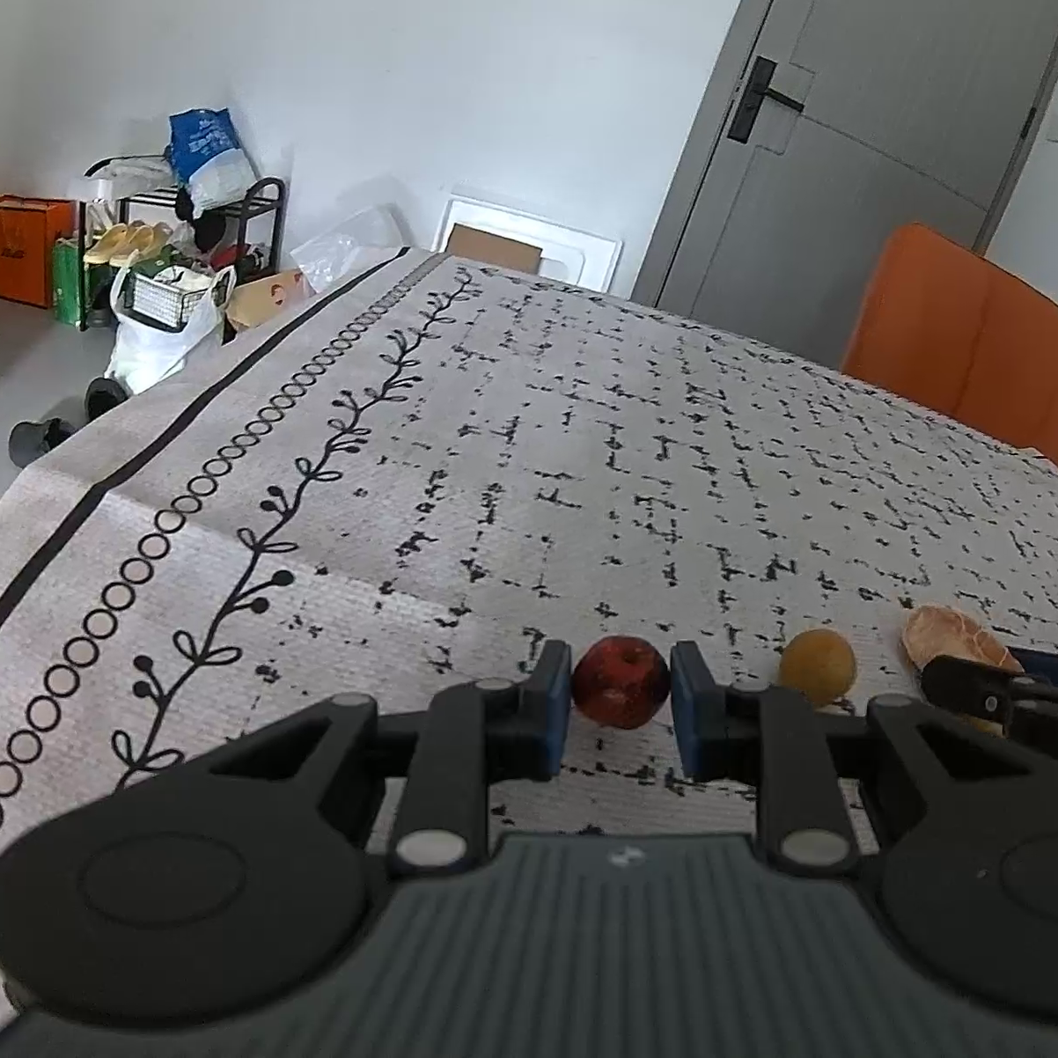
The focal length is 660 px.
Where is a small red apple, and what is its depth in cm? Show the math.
Position in the image: (620, 679)
Opposite edges: (615, 728), (626, 635)
Span in pixels = sqrt((626 - 615)^2 + (728 - 635)^2) = 94 px
Physical span ≈ 2.1 cm
Depth = focal length * physical span / span in pixels = 660 * 2.1 / 94 = 14.7 cm
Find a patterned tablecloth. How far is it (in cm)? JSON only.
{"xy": [633, 458], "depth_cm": 28.8}
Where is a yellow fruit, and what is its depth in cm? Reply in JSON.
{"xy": [817, 666], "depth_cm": 19.4}
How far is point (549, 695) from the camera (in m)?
0.11
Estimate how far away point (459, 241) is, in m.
1.55
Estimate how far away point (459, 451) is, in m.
0.25
